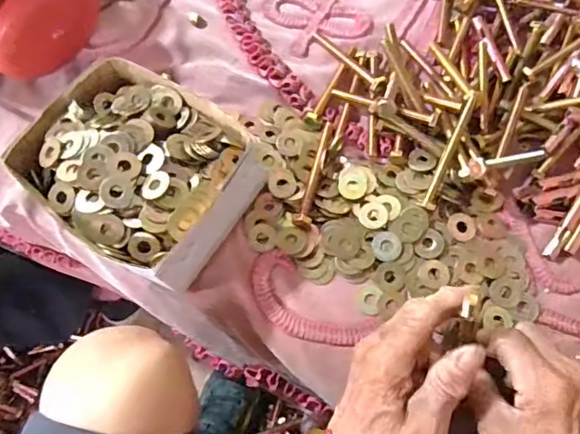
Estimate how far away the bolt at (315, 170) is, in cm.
46.5
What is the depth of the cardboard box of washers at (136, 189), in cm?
44.7
